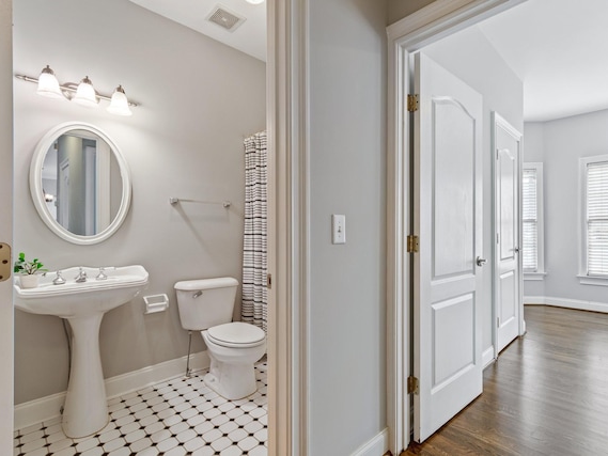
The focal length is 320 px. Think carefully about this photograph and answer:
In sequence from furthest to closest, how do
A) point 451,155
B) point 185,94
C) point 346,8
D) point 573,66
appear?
point 573,66 → point 185,94 → point 451,155 → point 346,8

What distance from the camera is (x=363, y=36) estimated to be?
1.52 m

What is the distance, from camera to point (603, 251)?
4392mm

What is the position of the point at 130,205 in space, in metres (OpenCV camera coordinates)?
(-1.22, -0.16, 2.31)

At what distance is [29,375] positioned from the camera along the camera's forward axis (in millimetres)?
1929

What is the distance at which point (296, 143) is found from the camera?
4.08 ft

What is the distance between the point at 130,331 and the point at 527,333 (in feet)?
12.9

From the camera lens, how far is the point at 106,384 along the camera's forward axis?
2.17 metres

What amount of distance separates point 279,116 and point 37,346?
199 cm

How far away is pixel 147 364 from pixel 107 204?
118cm

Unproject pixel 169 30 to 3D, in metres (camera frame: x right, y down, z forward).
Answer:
(-1.02, -1.50, 2.48)

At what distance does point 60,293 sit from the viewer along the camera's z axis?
1685 mm

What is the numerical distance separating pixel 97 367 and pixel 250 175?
172 cm

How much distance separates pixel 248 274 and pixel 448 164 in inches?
69.8

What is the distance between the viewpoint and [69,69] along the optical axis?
2084 mm

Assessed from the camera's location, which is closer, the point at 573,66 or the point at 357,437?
the point at 357,437

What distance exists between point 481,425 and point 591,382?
1233 mm

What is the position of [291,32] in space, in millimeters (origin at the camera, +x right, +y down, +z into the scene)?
(-47, -747, 1231)

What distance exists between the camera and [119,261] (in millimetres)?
2251

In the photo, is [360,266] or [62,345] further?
[62,345]

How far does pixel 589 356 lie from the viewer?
285cm

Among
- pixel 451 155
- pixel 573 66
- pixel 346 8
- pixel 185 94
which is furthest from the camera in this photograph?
pixel 573 66

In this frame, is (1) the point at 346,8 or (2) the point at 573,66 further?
(2) the point at 573,66
